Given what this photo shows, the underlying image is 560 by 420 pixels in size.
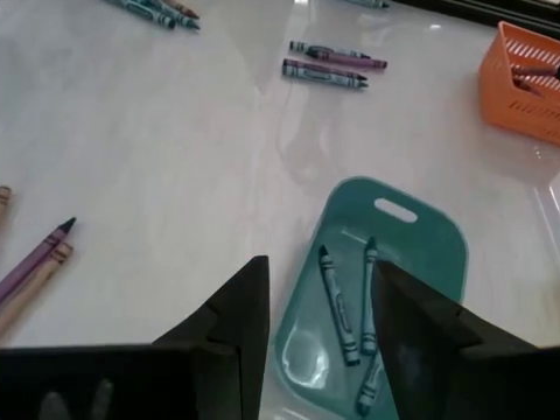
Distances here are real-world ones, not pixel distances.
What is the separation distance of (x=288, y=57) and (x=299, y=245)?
0.22 m

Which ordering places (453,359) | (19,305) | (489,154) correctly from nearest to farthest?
(453,359) → (19,305) → (489,154)

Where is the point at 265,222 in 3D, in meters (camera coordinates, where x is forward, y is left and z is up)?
(0.307, 0.011, -0.010)

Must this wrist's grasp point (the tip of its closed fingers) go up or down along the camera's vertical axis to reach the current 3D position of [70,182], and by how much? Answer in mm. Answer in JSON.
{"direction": "up", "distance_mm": 40}

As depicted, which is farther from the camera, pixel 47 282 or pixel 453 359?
pixel 47 282

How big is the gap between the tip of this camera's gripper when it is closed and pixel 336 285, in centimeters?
17.9

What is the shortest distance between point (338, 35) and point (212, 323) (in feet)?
1.47

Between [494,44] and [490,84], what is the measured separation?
0.05 metres

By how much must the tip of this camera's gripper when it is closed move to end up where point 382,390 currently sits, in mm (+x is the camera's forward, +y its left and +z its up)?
(142, -56, -103)

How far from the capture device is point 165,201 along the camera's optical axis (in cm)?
29.6

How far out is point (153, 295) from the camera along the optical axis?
260 mm

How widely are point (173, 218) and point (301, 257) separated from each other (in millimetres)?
104

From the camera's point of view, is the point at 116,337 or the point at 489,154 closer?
the point at 116,337

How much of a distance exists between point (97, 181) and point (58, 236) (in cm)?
5.3

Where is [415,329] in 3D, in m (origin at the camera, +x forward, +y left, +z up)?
(0.073, -0.027, -0.024)

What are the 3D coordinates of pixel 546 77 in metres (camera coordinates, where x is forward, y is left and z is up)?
(0.464, -0.338, 0.168)

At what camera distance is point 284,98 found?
376mm

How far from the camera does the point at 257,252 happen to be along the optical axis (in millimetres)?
292

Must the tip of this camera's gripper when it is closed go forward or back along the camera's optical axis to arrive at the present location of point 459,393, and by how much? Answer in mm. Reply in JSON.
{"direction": "back", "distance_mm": 49}

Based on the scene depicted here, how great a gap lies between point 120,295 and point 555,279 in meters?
0.38

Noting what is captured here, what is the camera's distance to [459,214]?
1.169 feet

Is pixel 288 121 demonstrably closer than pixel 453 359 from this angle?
No

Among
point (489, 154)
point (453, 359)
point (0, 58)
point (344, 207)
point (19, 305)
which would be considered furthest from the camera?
point (489, 154)

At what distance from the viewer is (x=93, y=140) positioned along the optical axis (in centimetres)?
30.7

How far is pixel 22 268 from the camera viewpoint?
0.798 feet

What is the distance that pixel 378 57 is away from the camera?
0.44 metres

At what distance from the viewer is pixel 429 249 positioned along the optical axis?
0.942 ft
